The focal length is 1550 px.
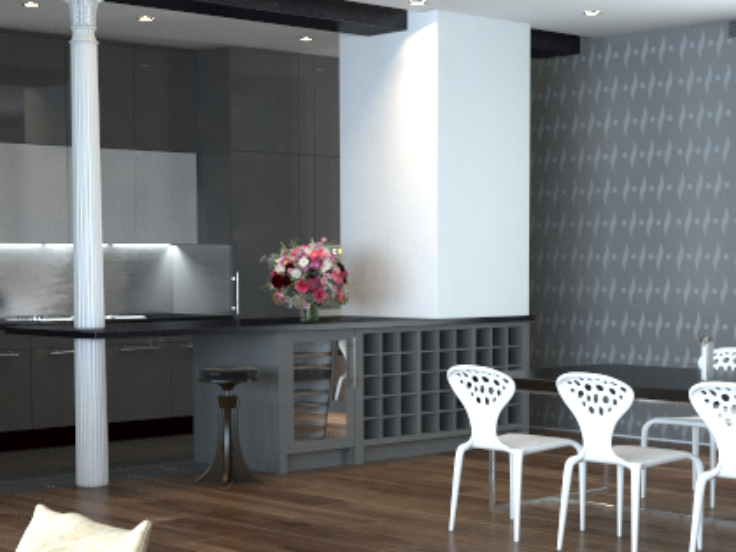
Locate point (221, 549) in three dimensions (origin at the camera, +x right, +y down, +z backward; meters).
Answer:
(-0.68, 1.26, -7.13)

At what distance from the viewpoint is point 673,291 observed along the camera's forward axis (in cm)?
1131

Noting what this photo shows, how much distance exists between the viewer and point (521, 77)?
11095 millimetres

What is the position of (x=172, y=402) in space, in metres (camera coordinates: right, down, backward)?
(-1.49, 0.96, -11.81)

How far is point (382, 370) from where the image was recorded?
10.5 m

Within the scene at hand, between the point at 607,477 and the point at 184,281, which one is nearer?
the point at 607,477

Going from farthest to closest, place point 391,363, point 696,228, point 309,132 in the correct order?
point 309,132 > point 696,228 > point 391,363

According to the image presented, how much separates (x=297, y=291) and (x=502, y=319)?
1.66 meters

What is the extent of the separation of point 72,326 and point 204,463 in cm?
139

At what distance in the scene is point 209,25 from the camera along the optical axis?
11.2 m

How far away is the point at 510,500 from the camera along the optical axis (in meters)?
7.91

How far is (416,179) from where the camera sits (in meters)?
10.7

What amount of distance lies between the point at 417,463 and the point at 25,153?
3.75 meters

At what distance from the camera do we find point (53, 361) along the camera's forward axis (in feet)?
36.5

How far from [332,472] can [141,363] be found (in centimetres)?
245

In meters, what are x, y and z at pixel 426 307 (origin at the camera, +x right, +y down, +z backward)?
(0.40, 0.22, -10.61)

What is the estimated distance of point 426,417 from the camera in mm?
10697

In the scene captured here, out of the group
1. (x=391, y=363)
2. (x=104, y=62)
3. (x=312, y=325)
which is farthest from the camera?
(x=104, y=62)

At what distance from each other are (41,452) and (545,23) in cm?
466

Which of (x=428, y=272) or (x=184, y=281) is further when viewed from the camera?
(x=184, y=281)

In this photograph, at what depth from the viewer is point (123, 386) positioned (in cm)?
1152

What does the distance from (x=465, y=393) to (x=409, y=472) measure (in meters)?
2.33

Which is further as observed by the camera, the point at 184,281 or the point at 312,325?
the point at 184,281
